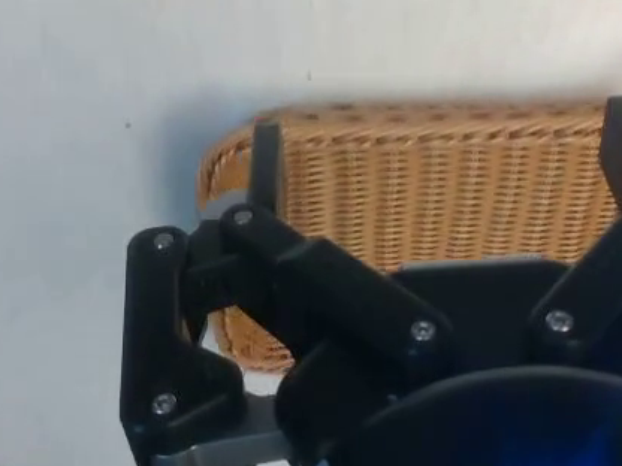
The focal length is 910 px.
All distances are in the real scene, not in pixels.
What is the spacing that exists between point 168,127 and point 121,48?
56 millimetres

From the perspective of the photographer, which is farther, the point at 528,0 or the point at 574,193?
the point at 574,193

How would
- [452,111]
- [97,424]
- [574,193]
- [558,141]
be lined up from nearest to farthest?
1. [558,141]
2. [452,111]
3. [574,193]
4. [97,424]

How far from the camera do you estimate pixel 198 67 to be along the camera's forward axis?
531 mm

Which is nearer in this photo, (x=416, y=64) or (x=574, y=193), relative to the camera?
(x=416, y=64)

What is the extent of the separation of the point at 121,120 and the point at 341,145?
14.5 cm

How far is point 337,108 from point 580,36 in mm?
146

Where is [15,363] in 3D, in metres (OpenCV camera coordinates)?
(-0.215, 0.095, 0.665)

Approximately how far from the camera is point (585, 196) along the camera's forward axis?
58.4cm

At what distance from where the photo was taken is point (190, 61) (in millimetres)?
529

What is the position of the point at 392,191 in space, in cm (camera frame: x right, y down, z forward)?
(5.1, -2.6, 57.0)

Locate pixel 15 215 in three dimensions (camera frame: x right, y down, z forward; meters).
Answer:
(-0.189, -0.011, 0.588)

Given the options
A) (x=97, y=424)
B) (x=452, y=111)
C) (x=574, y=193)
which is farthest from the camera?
(x=97, y=424)

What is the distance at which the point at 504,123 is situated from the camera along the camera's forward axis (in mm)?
491

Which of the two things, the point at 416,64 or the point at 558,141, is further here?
the point at 416,64

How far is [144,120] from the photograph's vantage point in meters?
0.550

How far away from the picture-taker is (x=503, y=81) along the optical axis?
0.544m

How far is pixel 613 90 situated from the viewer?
21.73 inches

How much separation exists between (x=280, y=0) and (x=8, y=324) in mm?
306

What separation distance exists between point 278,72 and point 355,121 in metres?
0.059

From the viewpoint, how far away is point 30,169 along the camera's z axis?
0.568 metres

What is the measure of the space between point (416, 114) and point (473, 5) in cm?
6.8

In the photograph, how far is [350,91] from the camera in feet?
1.785
